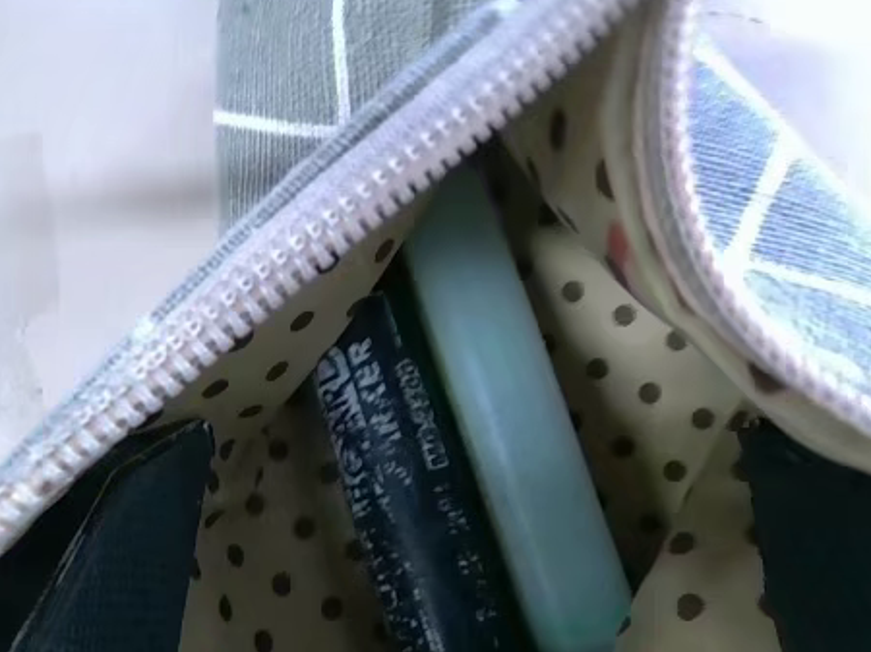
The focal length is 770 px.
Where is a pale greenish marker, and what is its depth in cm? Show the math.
Location: (484, 339)
Opposite edges: (474, 474), (575, 439)
Span in pixels = √((575 − 474)² + (474 − 439)²) = 107 px
Real span ≈ 1.6 cm
Distance from the camera = focal length × real span ÷ span in pixels = 770 × 1.6 ÷ 107 = 11.5 cm
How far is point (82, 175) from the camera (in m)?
0.138
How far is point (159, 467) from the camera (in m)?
0.080
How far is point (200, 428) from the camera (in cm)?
9.5
